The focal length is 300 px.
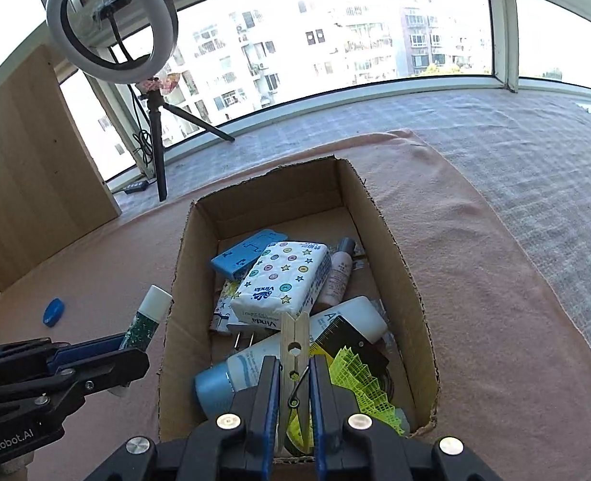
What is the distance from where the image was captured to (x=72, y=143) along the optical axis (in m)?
0.415

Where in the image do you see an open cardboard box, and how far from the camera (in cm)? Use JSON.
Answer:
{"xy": [412, 301], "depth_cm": 17.2}

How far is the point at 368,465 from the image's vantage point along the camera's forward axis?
5.6 cm

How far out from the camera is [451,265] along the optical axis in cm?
24.6

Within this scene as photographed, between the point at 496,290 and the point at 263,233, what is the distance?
23.9cm

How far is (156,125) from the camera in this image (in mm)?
454

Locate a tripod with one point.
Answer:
[112,22]

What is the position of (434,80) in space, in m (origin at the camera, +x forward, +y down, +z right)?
(0.577, -0.392, 0.323)

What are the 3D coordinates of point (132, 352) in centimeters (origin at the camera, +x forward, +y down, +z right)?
(13.3, 5.6, -8.8)

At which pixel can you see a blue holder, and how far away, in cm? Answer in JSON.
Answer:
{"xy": [247, 252], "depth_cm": 28.8}

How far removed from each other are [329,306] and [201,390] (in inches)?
4.53

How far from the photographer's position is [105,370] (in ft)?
0.376

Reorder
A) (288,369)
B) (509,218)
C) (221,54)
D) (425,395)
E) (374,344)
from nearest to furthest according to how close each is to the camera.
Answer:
(288,369) → (425,395) → (374,344) → (509,218) → (221,54)

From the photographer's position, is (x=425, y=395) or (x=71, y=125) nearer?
(x=425, y=395)

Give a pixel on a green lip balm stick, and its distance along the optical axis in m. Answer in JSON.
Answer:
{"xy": [144, 322], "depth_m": 0.148}

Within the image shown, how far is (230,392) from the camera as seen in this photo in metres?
0.176

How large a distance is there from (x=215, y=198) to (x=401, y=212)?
0.660 ft

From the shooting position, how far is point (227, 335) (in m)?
0.243

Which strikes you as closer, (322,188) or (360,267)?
(360,267)

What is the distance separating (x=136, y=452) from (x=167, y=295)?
11.5 cm

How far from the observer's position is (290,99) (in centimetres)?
60.1

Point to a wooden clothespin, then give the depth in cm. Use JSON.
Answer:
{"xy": [295, 353], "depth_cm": 11.7}

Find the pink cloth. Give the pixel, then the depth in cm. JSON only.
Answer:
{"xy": [508, 329], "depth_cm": 18.9}
